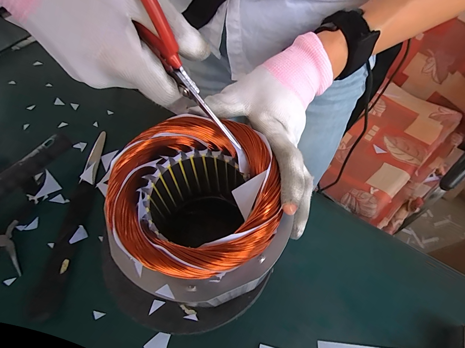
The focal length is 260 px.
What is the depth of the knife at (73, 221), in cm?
31.3
